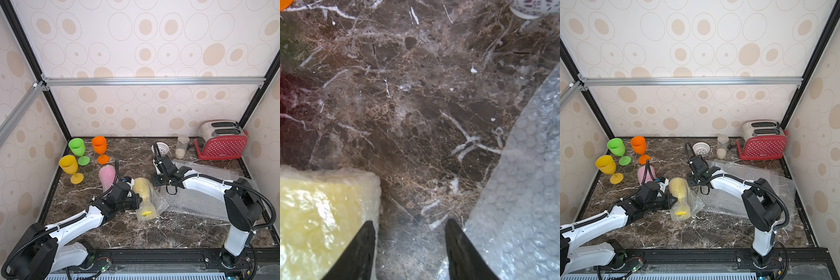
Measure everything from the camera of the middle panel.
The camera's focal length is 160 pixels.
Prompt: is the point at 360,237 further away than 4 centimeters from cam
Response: Yes.

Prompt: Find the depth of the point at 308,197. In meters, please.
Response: 0.10 meters.

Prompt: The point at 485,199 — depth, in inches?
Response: 7 inches.

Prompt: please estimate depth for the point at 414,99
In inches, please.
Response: 7 inches.

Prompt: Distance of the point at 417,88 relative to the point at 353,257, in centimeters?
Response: 16 centimeters.

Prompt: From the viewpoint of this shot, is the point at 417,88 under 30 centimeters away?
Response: Yes.

